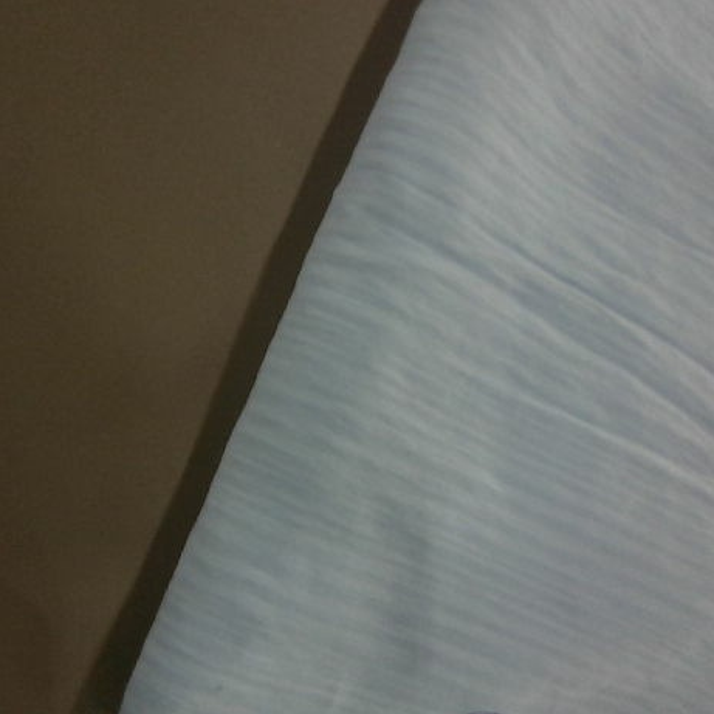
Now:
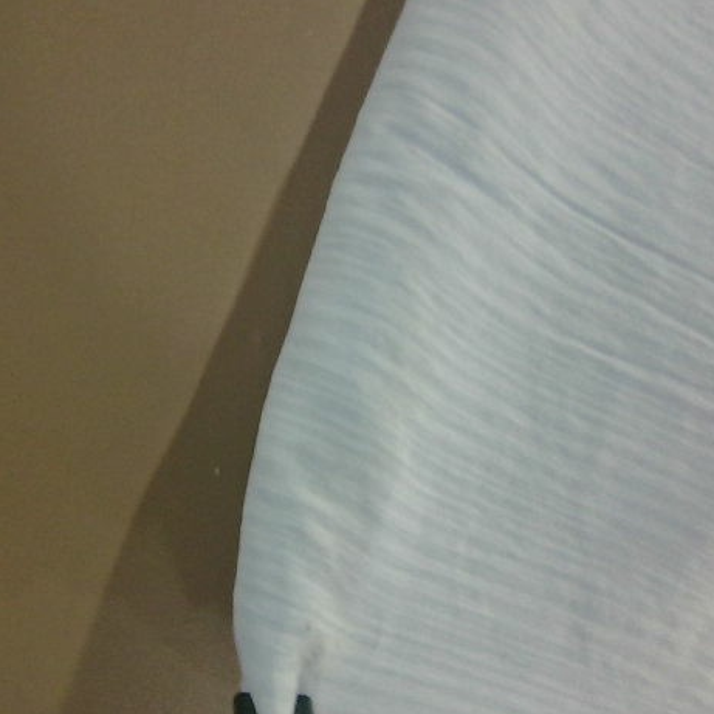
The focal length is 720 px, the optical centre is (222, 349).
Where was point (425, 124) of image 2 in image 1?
[405, 202]
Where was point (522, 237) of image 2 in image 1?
[503, 310]
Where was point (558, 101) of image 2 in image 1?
[536, 179]
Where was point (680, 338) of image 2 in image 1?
[665, 409]
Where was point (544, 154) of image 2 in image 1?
[523, 229]
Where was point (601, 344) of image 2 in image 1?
[585, 415]
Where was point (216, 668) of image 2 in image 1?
out of view
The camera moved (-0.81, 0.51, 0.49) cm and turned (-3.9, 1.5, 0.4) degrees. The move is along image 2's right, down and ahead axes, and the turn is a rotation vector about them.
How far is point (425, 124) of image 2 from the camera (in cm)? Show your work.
In image 1: (405, 202)
Lens distortion: small
Without the rotation = (405, 202) rotated by (3.9, -1.5, -0.4) degrees = (387, 150)
Shift in x = 387 - 425 = -38 px
Pixels from centre = 387 - 222 = 165 px
Depth = (focal length · move right - pixels from centre · move ahead) / shift = (720 · (-0.81) - 165 · 0.49) / (-38) = (-583.2 - 80.85) / (-38) = -664.05 / (-38) = 17.5 cm
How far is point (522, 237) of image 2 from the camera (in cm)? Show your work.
In image 1: (503, 310)
Lens distortion: small
Without the rotation = (503, 310) rotated by (3.9, -1.5, -0.4) degrees = (483, 259)
Shift in x = 483 - 522 = -39 px
Pixels from centre = 483 - 222 = 261 px
Depth = (focal length · move right - pixels from centre · move ahead) / shift = (720 · (-0.81) - 261 · 0.49) / (-39) = (-583.2 - 127.89) / (-39) = -711.09 / (-39) = 18.2 cm
